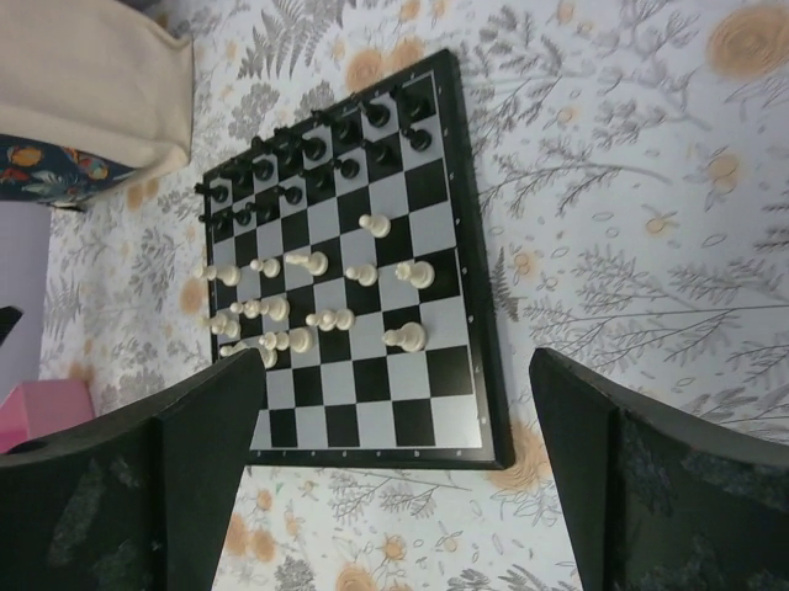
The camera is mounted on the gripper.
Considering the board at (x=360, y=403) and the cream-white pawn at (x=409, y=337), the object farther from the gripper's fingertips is the board.
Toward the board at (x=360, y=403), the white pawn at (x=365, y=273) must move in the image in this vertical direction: down.
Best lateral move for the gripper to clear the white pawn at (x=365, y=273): right.
